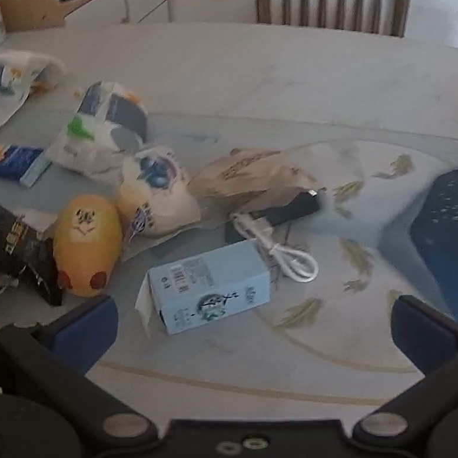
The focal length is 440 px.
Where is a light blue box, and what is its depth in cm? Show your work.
Position in the image: (215, 284)
Endpoints: (154, 304), (267, 266)
Apparent size = √((267 - 154)² + (304 - 266)²) = 119 px
Physical size ≈ 7.2 cm
Depth = focal length · physical size / apparent size = 440 · 7.2 / 119 = 26.6 cm
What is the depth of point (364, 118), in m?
0.464
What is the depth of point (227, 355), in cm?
25.6
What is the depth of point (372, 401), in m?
0.229
